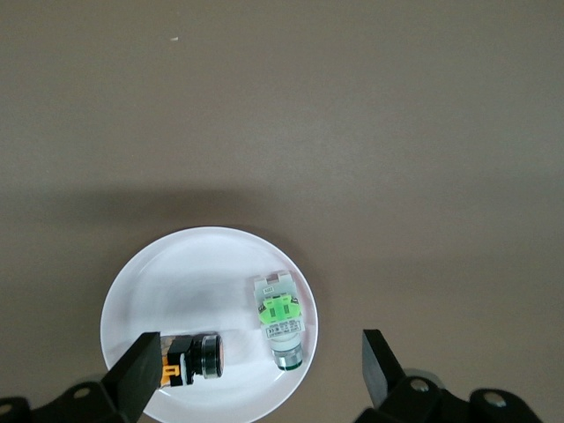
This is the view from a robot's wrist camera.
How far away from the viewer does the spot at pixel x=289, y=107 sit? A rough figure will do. roughly 0.30 m
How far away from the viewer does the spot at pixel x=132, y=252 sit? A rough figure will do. roughly 0.30 m
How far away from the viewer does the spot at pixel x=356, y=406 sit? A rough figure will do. roughly 0.33 m
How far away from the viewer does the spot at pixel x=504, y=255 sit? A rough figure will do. roughly 0.33 m
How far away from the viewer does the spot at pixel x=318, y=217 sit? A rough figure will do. roughly 0.31 m
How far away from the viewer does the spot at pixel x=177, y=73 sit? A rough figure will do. roughly 0.28 m
